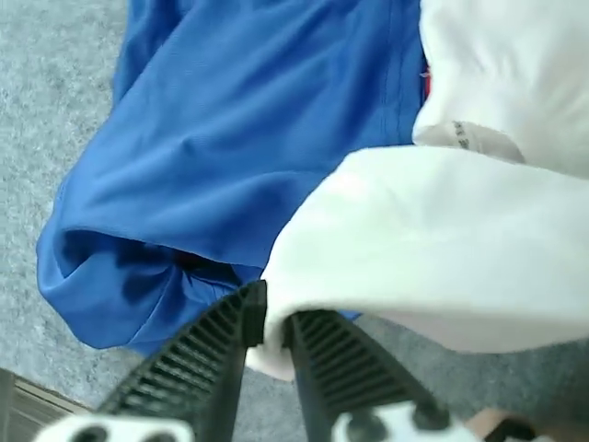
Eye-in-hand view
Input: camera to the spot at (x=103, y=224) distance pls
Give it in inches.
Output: Approximately 8.3 in.
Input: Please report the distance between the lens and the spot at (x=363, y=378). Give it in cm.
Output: Close to 8.9 cm.
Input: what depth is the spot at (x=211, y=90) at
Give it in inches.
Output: Maybe 9.2 in.
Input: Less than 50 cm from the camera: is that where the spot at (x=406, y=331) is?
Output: Yes.
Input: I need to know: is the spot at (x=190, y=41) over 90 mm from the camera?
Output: Yes.
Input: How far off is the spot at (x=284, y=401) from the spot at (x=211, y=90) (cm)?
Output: That's roughly 18.9 cm.
